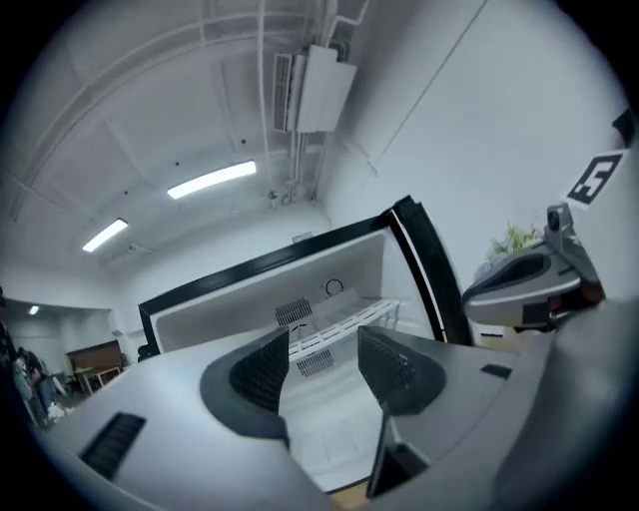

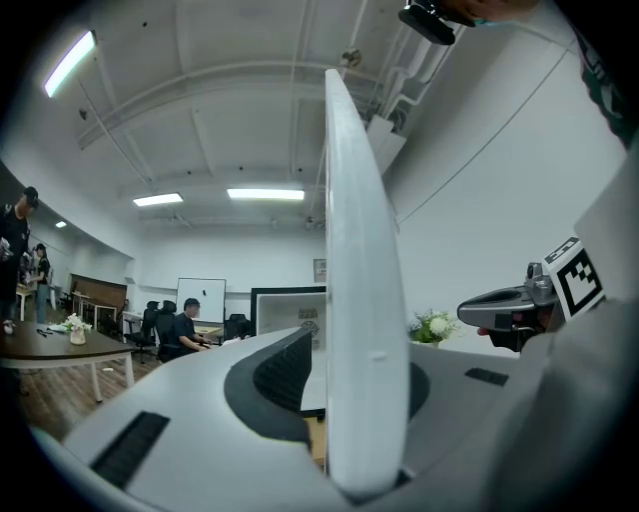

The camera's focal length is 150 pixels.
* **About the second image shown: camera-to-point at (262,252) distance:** 3411 millimeters.
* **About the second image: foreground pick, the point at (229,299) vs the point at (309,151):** The point at (309,151).
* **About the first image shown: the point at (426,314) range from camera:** 187 millimeters.
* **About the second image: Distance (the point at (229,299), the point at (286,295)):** 3162 millimeters.
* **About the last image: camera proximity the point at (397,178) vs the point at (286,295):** The point at (286,295).
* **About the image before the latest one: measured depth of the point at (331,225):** 3416 millimeters.
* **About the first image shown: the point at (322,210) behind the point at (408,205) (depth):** 3304 millimeters.
